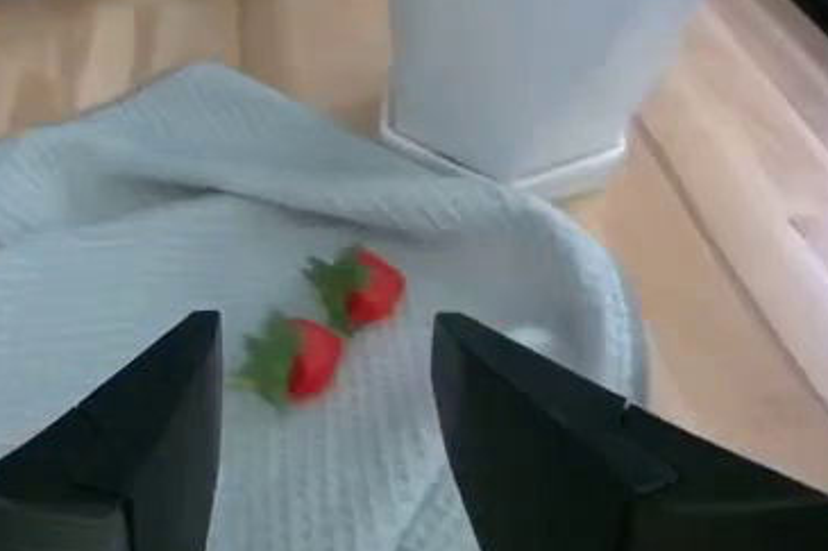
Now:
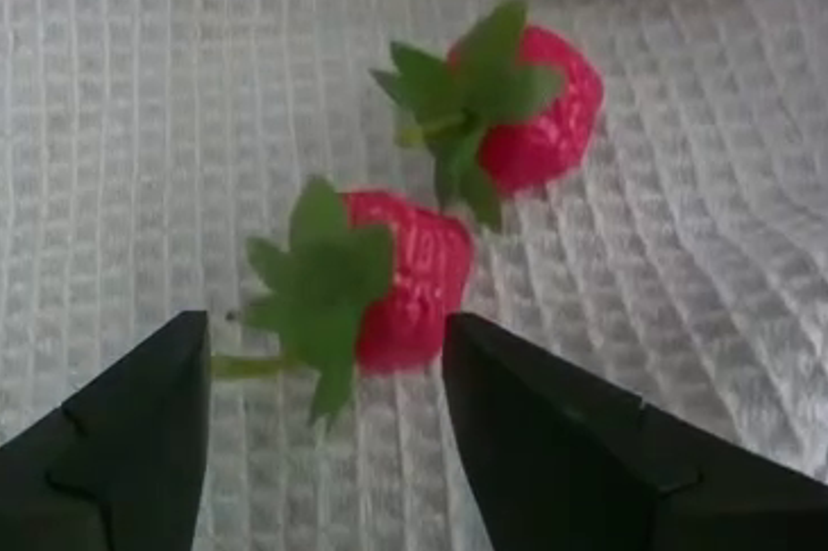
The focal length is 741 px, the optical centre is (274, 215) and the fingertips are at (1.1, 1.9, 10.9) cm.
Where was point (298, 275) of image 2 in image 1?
[265, 352]
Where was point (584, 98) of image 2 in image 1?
[392, 283]
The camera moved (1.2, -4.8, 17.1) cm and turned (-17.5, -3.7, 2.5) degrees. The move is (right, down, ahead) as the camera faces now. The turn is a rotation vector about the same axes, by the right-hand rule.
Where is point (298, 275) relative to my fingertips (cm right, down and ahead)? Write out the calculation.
In image 1: (265, 352)
Lens distortion: small
Without the rotation = (265, 352) rotated by (17.5, 3.7, -2.5) degrees = (314, 123)
Shift in y = 123 - 275 = -152 px
Pixels from centre = 123 - 215 = -92 px
Depth = (focal length * move down - pixels from centre * move ahead) / shift = (741 * (-4.8) - (-92) * 17.1) / (-152) = (-3556.8 - (-1573.2)) / (-152) = -1983.6 / (-152) = 13.0 cm
Right of the camera = (x - centre x) * depth / focal length = (298 - 274) * 13.0 / 741 = 0.4 cm
Down from the camera = (y - centre y) * depth / focal length = (275 - 215) * 13.0 / 741 = 1.1 cm
Offset = (right, down, depth) - fingertips = (0.4, 1.1, 13.0) - (1.1, 1.9, 10.9) = (-0.7, -0.8, 2.1) cm
Between the fingers? no
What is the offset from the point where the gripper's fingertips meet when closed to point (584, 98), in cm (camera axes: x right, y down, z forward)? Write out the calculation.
In image 1: (392, 283)
Lens distortion: small
Without the rotation = (392, 283) rotated by (17.5, 3.7, -2.5) degrees = (443, 47)
Shift in x = 443 - 584 = -141 px
Pixels from centre = 443 - 274 = 169 px
Depth = (focal length * move right - pixels from centre * move ahead) / shift = (741 * 1.2 - 169 * 17.1) / (-141) = (889.2 - 2889.9) / (-141) = -2000.7 / (-141) = 14.2 cm
Right of the camera = (x - centre x) * depth / focal length = (584 - 274) * 14.2 / 741 = 5.9 cm
Down from the camera = (y - centre y) * depth / focal length = (98 - 215) * 14.2 / 741 = -2.2 cm
Offset = (right, down, depth) - fingertips = (5.9, -2.2, 14.2) - (1.1, 1.9, 10.9) = (4.8, -4.1, 3.3) cm
Between the fingers? no
